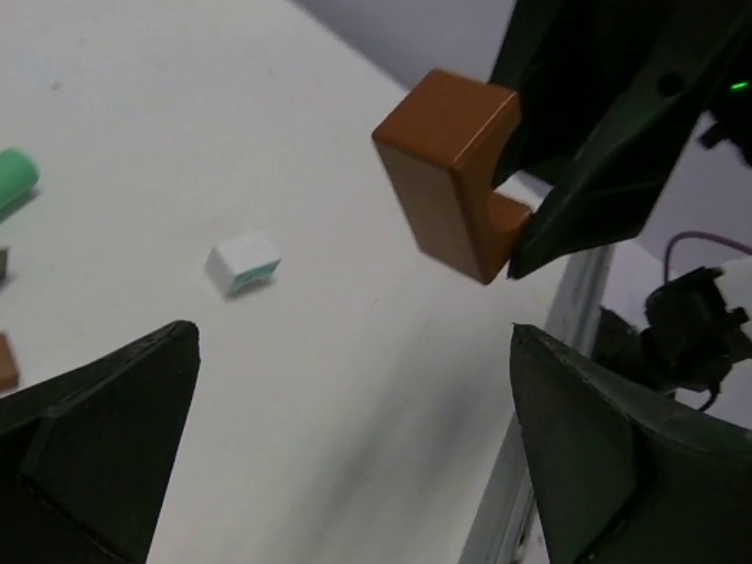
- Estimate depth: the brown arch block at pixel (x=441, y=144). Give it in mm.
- Depth: 145 millimeters.
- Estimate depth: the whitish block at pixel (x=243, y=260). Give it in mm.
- Depth: 418 millimeters.
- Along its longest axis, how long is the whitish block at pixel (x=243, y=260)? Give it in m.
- I make the whitish block at pixel (x=243, y=260) about 0.054 meters.
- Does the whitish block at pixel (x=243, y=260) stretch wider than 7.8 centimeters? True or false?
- False.
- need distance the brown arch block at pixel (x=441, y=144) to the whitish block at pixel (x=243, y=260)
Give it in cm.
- Close to 29.6 centimeters.
